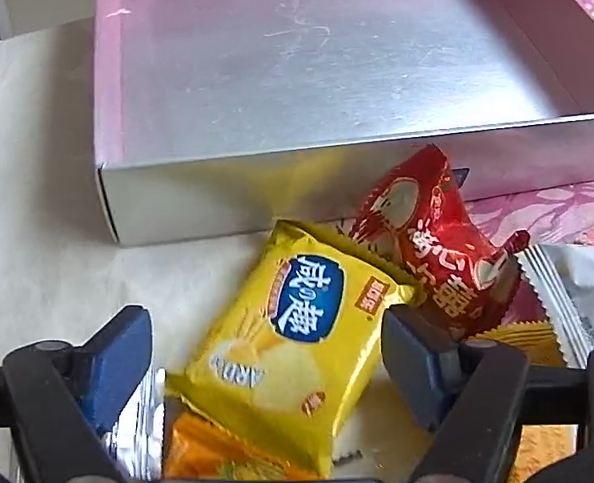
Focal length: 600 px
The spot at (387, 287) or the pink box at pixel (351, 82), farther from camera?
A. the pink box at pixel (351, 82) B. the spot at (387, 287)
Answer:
A.
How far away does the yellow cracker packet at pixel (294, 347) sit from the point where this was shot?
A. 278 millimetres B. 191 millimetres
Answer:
B.
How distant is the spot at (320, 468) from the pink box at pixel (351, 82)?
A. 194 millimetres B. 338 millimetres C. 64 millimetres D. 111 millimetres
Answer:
A.
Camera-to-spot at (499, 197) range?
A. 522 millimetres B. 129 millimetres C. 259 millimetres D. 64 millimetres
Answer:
C.
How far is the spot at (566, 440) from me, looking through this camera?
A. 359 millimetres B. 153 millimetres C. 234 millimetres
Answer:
B.
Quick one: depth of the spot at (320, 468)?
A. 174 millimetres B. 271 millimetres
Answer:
A.
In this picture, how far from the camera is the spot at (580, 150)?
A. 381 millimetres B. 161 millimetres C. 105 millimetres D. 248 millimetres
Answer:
D.
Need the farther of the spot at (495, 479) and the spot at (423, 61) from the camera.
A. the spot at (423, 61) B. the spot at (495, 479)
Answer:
A.
